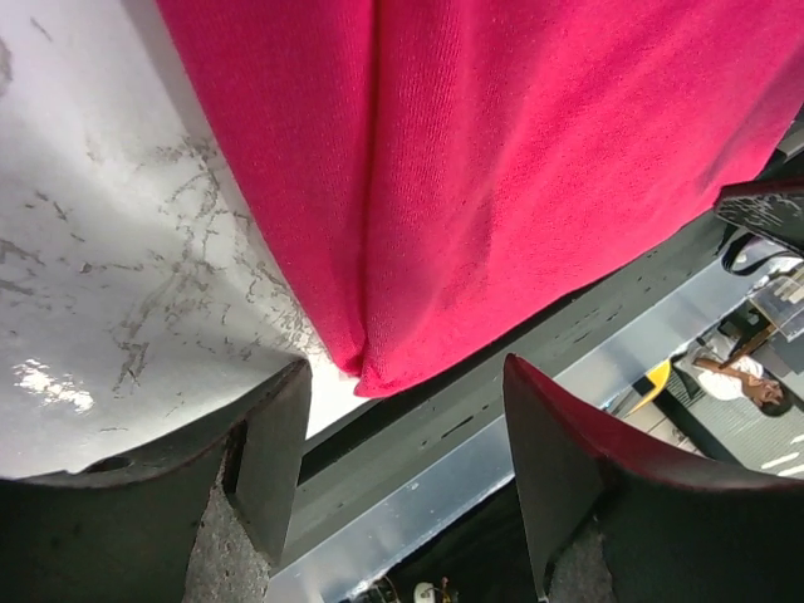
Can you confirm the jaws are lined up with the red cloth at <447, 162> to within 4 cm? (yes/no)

No

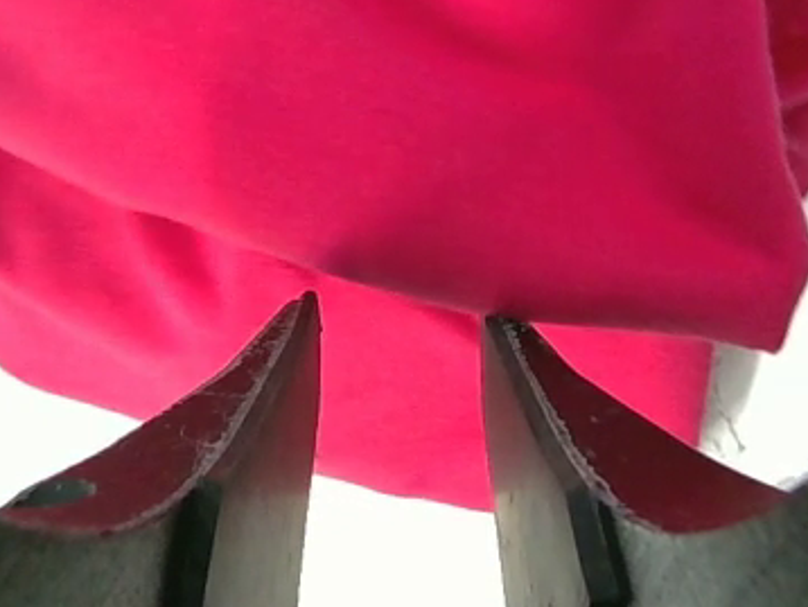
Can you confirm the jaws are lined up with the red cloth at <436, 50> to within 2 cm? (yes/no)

No

